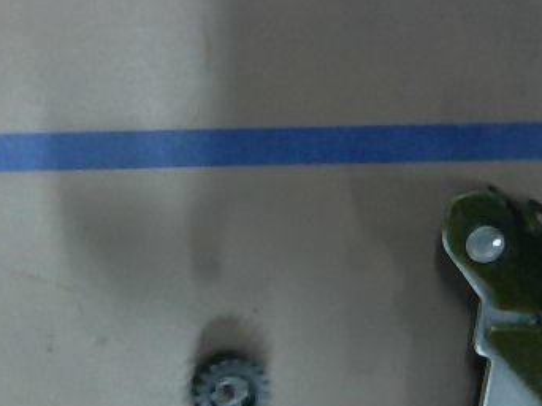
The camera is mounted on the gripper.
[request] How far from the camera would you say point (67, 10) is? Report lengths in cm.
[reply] 17.9 cm
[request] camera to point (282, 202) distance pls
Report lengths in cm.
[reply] 19.5 cm
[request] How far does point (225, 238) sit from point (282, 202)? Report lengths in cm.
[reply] 1.8 cm
